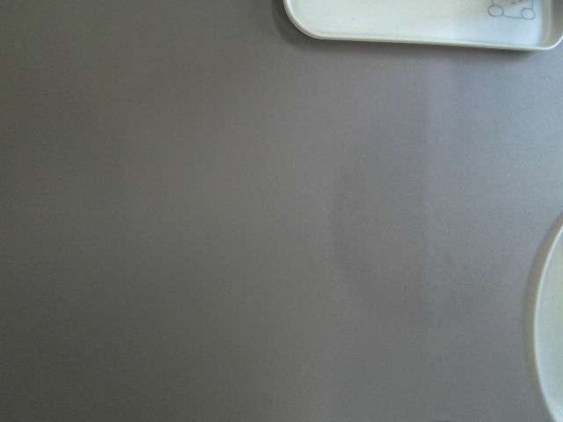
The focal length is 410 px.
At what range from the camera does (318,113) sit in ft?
1.198

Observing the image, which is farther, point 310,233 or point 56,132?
point 310,233

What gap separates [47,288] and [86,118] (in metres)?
0.133

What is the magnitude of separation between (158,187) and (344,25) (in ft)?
0.716

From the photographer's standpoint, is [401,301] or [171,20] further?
[401,301]

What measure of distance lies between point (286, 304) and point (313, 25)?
0.246m

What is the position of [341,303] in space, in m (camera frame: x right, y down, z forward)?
(0.054, 0.081, 0.367)

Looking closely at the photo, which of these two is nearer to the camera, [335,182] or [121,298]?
[121,298]

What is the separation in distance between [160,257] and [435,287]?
253 mm

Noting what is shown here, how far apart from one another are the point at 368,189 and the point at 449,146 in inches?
3.74

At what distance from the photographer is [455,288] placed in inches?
15.48

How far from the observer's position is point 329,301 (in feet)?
1.197

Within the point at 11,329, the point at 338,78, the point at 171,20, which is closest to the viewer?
the point at 11,329

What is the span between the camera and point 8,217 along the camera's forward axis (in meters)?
0.303

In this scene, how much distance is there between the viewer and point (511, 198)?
1.344ft

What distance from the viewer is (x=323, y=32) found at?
36.1 centimetres

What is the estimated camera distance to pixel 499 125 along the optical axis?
41.0cm

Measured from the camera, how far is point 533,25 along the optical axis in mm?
422

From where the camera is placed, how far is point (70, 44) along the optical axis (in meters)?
0.314

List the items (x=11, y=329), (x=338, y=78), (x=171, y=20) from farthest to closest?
(x=338, y=78)
(x=171, y=20)
(x=11, y=329)

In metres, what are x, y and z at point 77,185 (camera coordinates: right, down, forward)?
(-0.157, -0.021, 0.315)

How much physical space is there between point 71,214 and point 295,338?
20.9cm

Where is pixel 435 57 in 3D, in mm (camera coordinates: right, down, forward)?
(148, -151, 396)
